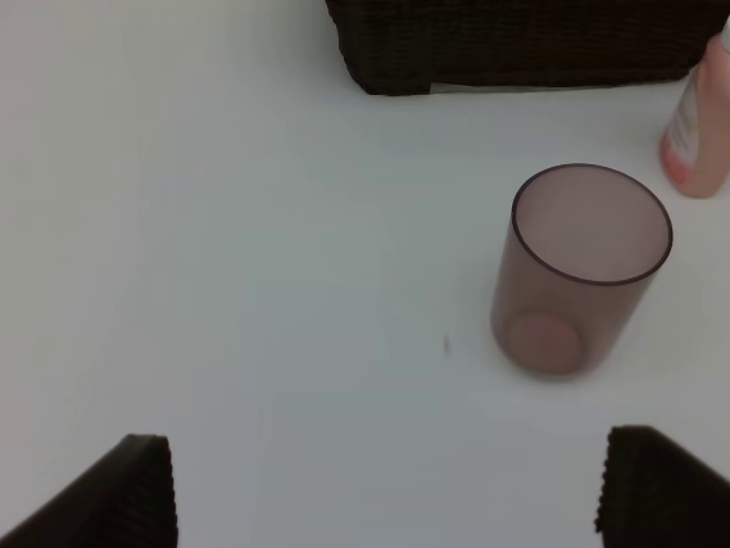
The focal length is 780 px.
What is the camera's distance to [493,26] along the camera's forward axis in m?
0.477

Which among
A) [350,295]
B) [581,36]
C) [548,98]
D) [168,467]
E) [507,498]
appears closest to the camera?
[168,467]

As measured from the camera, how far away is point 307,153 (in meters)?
0.497

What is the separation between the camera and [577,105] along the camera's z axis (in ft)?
1.725

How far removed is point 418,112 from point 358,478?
256 mm

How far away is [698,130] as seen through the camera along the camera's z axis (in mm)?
445

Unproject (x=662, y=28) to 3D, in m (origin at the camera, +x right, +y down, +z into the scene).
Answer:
(0.186, -0.153, 0.489)

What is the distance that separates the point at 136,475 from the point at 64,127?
1.479ft

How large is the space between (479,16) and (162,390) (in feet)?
0.929

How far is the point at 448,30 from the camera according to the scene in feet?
1.562

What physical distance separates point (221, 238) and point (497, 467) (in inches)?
8.01

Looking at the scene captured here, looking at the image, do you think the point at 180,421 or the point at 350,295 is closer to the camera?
the point at 180,421

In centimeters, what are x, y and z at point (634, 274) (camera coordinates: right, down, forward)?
(12.1, 0.0, 35.0)

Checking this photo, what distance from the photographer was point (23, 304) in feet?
1.404

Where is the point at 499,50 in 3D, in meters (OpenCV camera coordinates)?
(0.086, -0.142, 0.496)

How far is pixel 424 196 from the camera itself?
478mm

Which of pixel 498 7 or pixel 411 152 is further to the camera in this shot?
pixel 411 152

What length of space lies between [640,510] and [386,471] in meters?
0.276

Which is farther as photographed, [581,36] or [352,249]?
[581,36]

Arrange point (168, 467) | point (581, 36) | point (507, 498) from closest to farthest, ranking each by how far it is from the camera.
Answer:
1. point (168, 467)
2. point (507, 498)
3. point (581, 36)

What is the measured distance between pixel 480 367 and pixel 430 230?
0.095 metres

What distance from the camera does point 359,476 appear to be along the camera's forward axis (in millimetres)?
373

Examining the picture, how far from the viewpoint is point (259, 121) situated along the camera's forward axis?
0.513m
